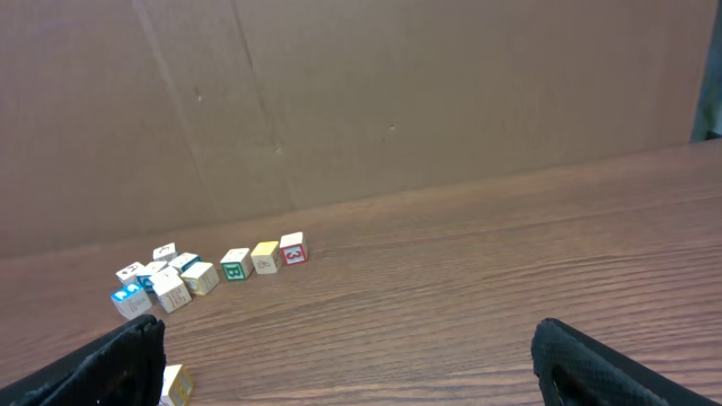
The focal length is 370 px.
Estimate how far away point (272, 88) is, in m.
0.570
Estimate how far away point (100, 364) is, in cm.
6.9
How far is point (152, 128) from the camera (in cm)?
60.7
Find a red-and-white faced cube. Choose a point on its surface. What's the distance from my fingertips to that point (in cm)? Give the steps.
Where the fingertips would meet: pixel (357, 335), depth: about 9.5 cm
Red-and-white faced cube: pixel (295, 249), depth: about 48.0 cm
Forward = object depth - fingertip depth = 48.0 - 9.5 = 38.5 cm
Right of the fingertips: about -8.2 cm
Down from the fingertips: about 2.9 cm
Distance = sqrt(forward^2 + right^2 + down^2) = sqrt(38.5^2 + (-8.2)^2 + 2.9^2) = 39.5 cm
